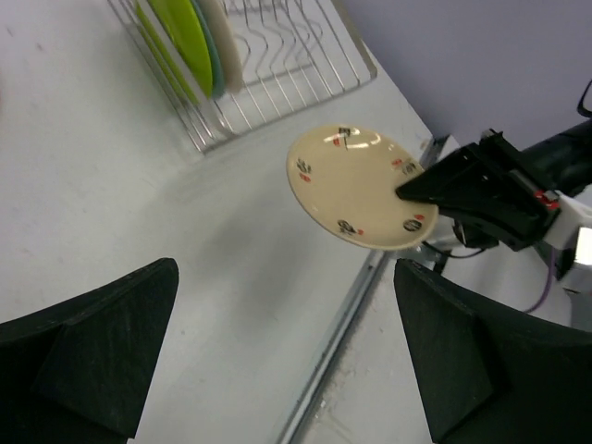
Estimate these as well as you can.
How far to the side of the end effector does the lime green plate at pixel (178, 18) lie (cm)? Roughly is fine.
11 centimeters to the left, approximately.
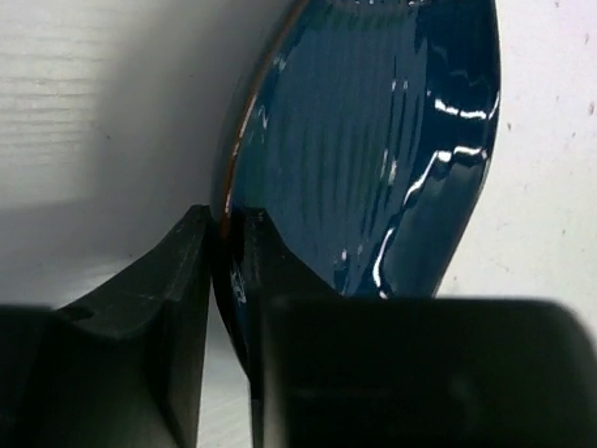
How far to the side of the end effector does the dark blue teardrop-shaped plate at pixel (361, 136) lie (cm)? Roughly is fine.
5 centimeters to the right, approximately.
